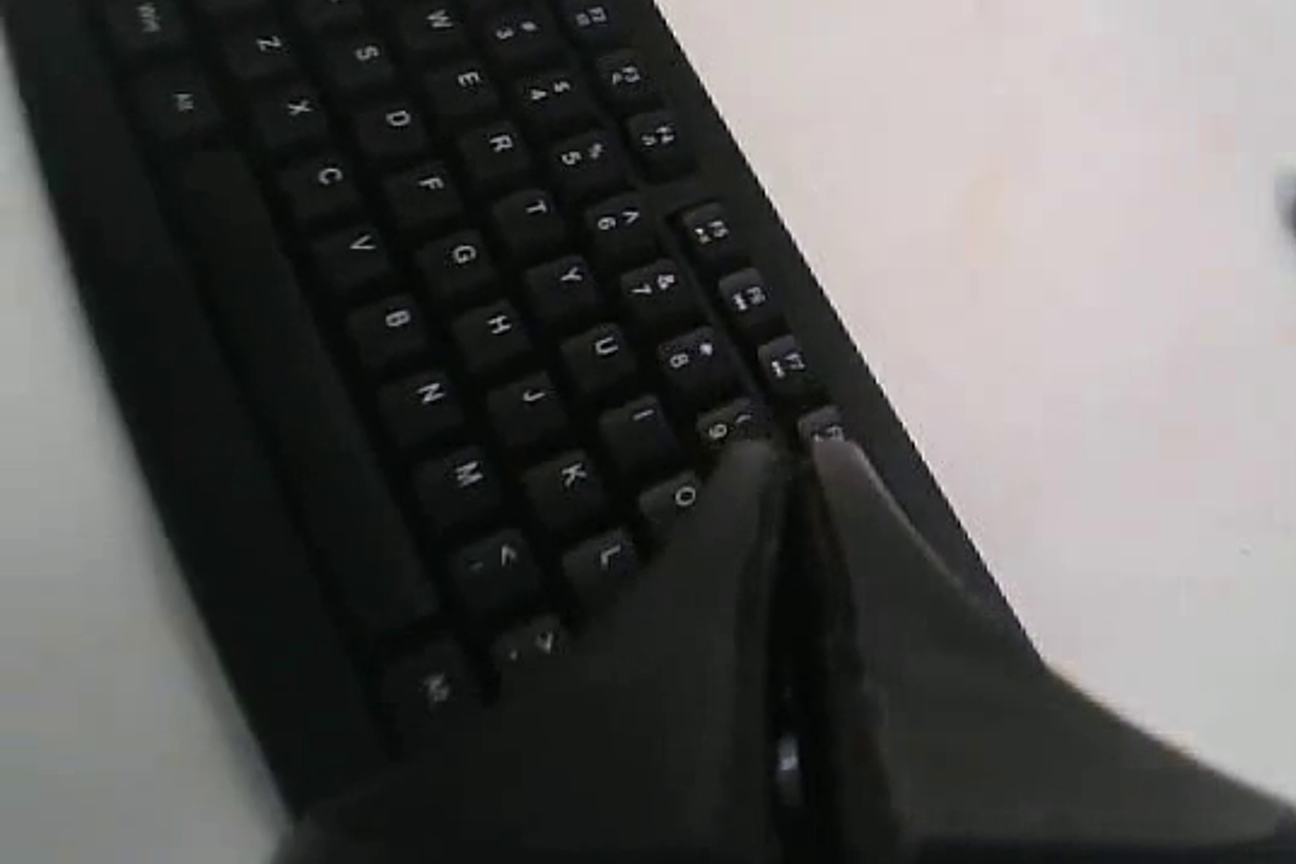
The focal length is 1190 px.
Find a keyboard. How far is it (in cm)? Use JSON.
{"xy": [442, 276], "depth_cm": 26.2}
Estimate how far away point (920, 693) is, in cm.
7.1
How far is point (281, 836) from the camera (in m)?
0.224
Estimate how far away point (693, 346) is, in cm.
26.8
